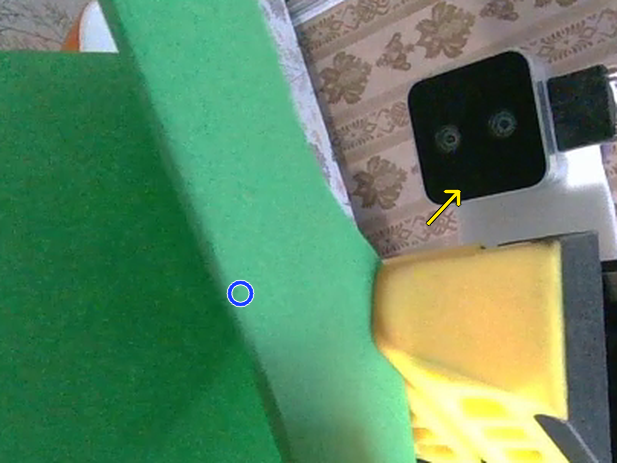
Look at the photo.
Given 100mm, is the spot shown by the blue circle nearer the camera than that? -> yes
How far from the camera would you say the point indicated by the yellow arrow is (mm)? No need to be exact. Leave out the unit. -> 184
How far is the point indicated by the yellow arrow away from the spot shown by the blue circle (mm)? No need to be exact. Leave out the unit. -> 124
